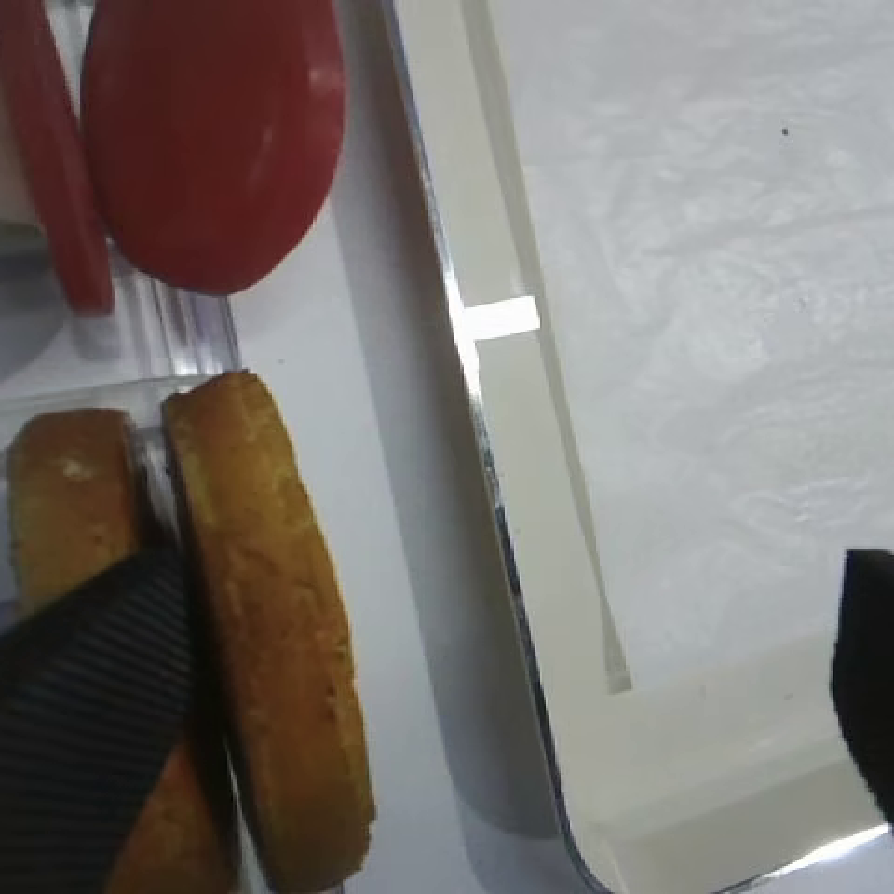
Prompt: Exercise: find the lateral displacement from the fingertips to the brown bun at 280,624.
Response: left 3.5 cm

Prompt: In this picture, how far from the camera is the brown bun at 280,624?
Response: 13.6 cm

